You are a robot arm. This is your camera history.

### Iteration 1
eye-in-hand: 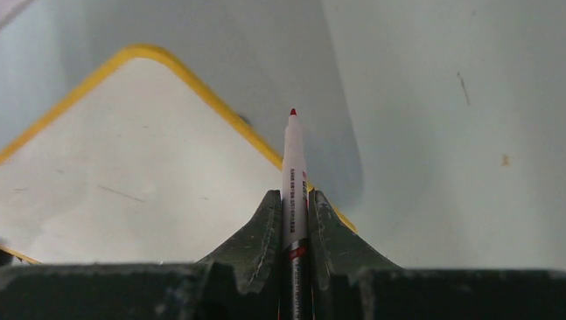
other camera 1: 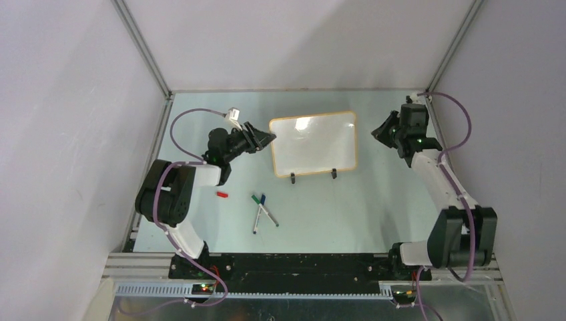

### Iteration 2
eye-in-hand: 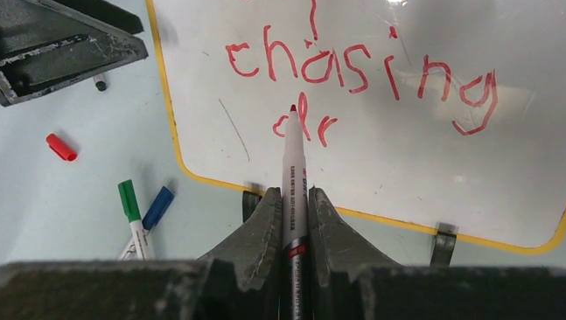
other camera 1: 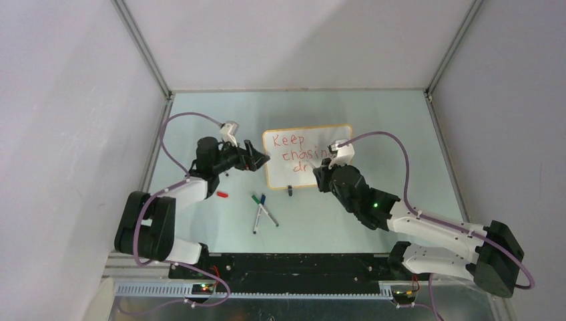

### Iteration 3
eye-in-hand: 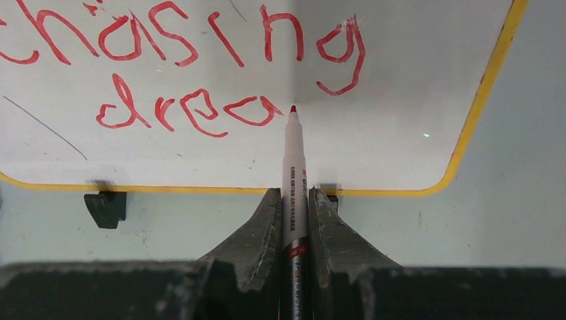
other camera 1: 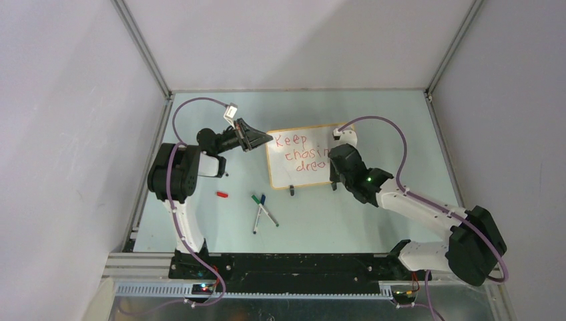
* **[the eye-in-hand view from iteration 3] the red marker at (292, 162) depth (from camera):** 15.4 cm
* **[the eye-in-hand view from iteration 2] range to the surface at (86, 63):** 24.6 cm
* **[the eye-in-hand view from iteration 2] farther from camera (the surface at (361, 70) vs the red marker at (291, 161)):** the surface at (361, 70)
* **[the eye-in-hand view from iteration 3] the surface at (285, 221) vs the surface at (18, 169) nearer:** the surface at (285, 221)
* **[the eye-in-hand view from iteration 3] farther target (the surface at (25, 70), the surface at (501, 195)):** the surface at (501, 195)
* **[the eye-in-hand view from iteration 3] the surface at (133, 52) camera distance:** 17.9 cm
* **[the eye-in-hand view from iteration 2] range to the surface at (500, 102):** 22.0 cm
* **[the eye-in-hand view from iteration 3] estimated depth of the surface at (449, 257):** 25.5 cm
